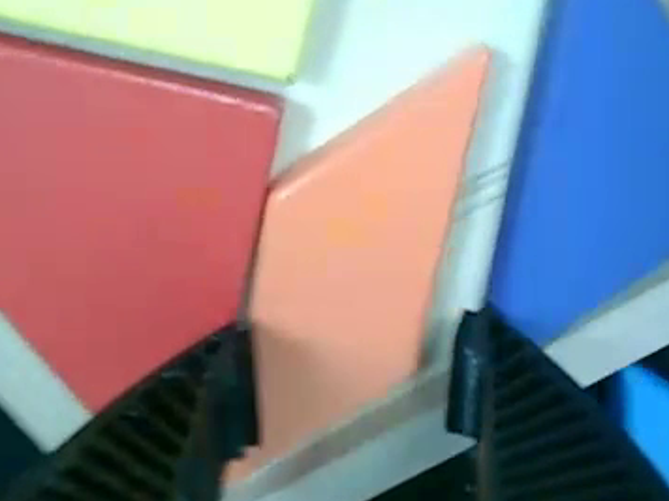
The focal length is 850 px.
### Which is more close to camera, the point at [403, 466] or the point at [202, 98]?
the point at [202, 98]

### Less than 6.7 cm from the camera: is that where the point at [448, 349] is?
nope

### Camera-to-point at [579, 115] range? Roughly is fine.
12 cm

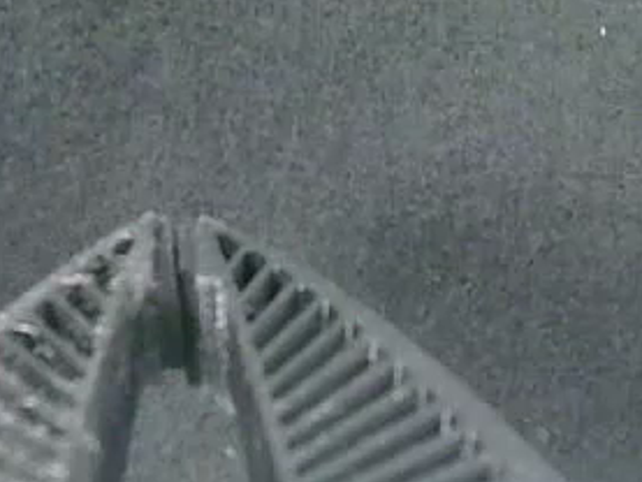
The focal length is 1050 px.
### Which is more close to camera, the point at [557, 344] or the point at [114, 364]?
the point at [114, 364]

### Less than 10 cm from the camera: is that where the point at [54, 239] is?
nope

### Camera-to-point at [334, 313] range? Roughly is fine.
11 cm

